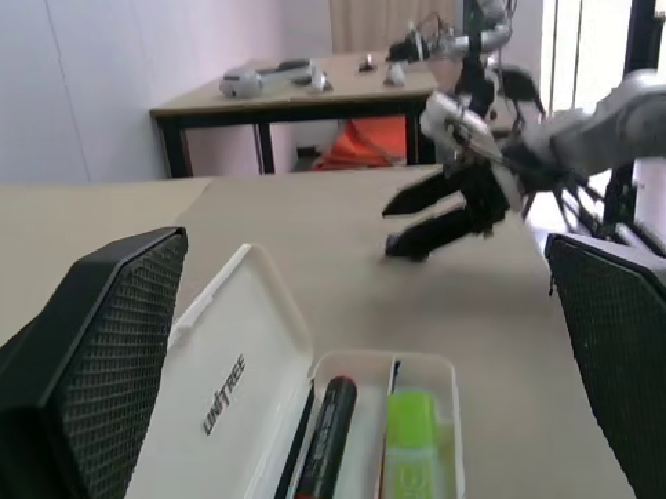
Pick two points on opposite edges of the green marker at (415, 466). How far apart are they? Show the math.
True size ~ 2.5 cm
Edges: (385, 468), (439, 466)
Size in pixels = sqrt((439 - 385)**2 + (468 - 466)**2) = 54 px
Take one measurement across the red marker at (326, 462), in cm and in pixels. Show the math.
True size ~ 1.7 cm
Edges: (306, 457), (339, 466)
Size in pixels = sqrt((339 - 306)**2 + (466 - 457)**2) = 34 px
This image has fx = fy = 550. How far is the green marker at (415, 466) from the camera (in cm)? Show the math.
Distance = focal length * true size / size in pixels = 550 * 2.5 / 54 = 25.5 cm
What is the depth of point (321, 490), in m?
0.254
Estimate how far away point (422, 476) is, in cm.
24.8
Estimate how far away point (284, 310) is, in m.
0.351
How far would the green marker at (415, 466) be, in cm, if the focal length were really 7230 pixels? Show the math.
Distance = focal length * true size / size in pixels = 7230 * 2.5 / 54 = 334.7 cm
